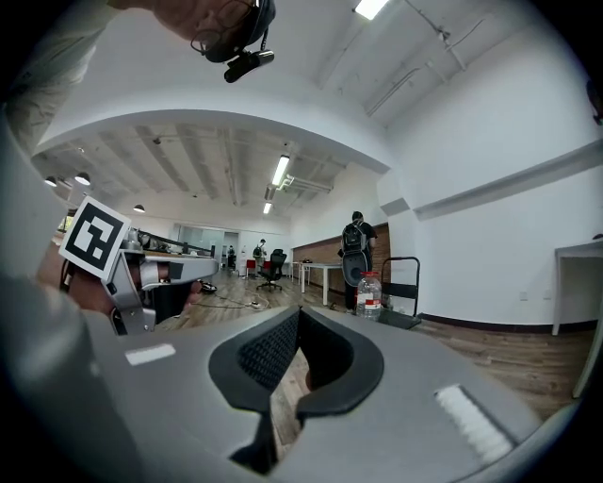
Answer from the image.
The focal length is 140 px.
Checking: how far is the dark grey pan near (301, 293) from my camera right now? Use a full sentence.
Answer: This photo doesn't show any dark grey pan.
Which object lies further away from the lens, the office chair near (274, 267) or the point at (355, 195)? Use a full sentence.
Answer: Of the office chair near (274, 267) and the point at (355, 195), the one with the larger depth is the office chair near (274, 267).
